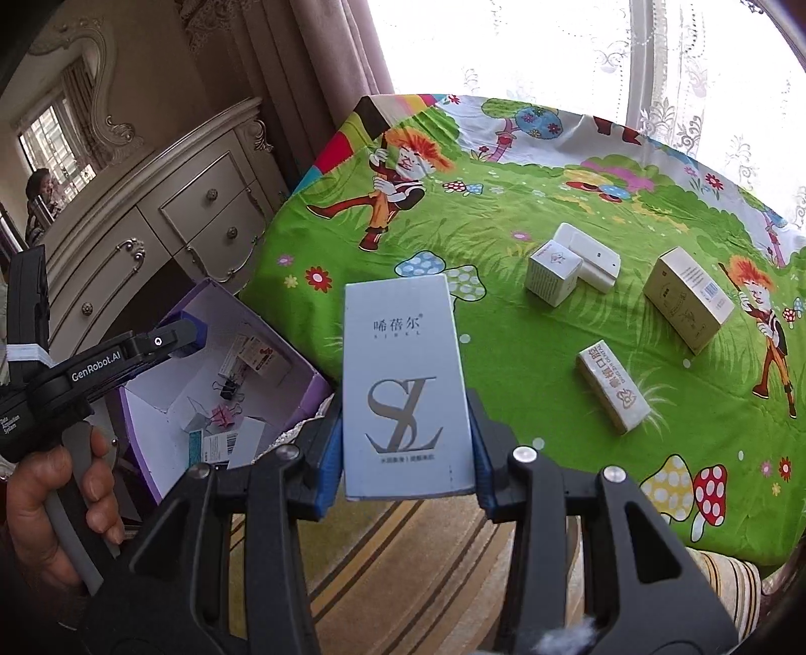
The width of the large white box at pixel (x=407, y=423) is 4cm.
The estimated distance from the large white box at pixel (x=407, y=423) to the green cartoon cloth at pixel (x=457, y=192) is 40cm.
